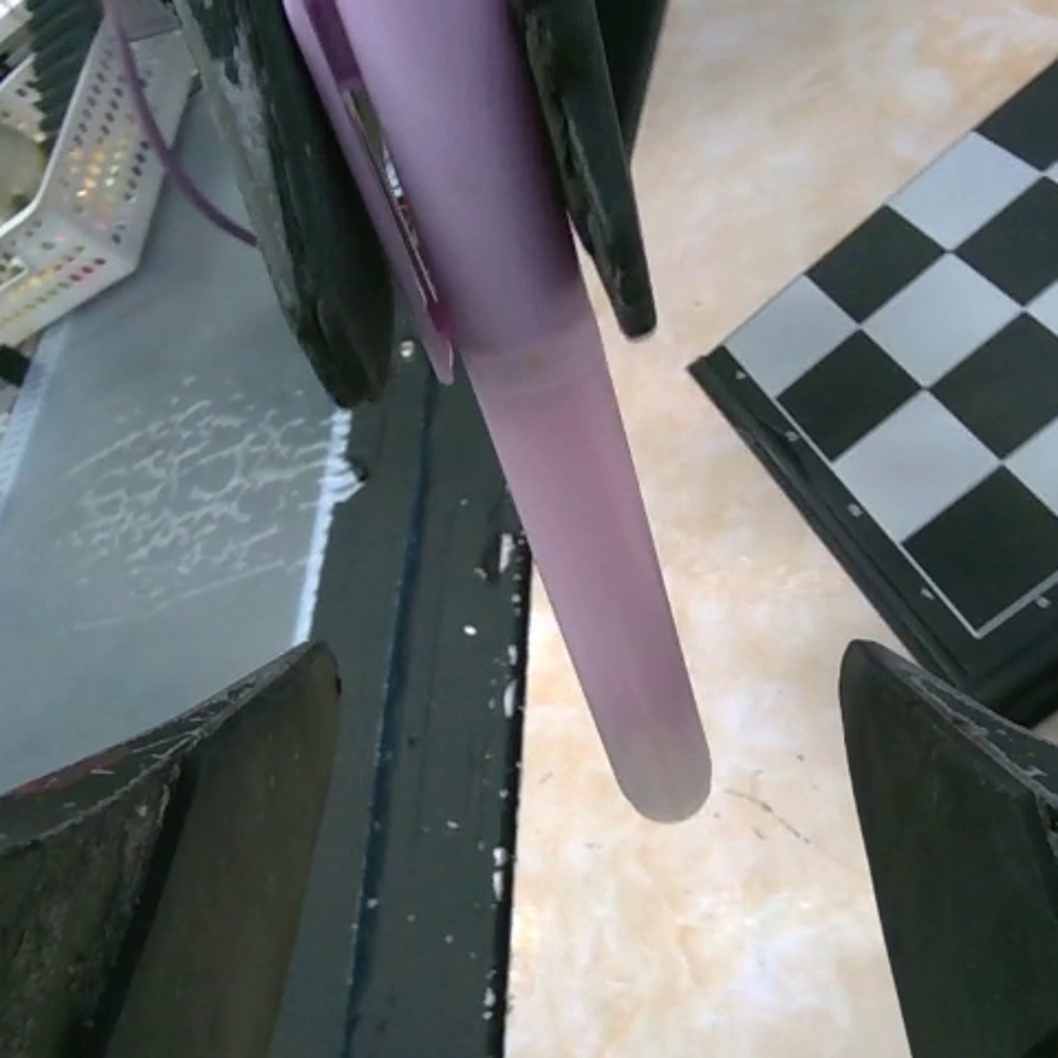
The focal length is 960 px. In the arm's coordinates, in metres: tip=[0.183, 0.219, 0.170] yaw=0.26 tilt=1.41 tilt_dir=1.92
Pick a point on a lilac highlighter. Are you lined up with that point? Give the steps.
Lilac highlighter: pixel (417, 65)
Spot straight below the gripper: (878, 852)
Gap right in the image ≈ 0.034 m (measured in the arm's xy plane; from this camera angle, the point appears left of the landing spot)
Gap up in the image ≈ 0.016 m
Image right, in the arm's axes = (cos(yaw), sin(yaw)) = (cos(0.26), sin(0.26)) = (0.966, 0.257)
Image up, in the arm's axes = (-sin(yaw), cos(yaw)) = (-0.257, 0.966)
Move = gap right × image right + gap up × image up = 0.034 × (0.966, 0.257) + 0.016 × (-0.257, 0.966) = (0.029, 0.024) m
New position = tip + move = (0.183, 0.219) + (0.029, 0.024) = (0.212, 0.243) m
Distance to move = √(0.029² + 0.024²) = 0.038 m
Lined up (within 0.02 m)? 0.038 ≥ 0.02, so no
